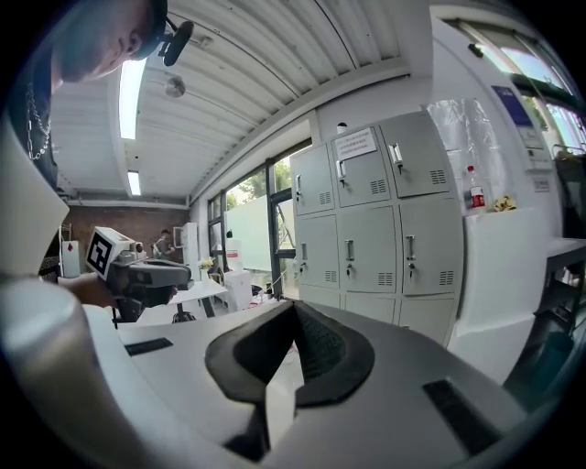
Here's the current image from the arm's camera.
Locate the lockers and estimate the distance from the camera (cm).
x=374, y=220, 63 cm

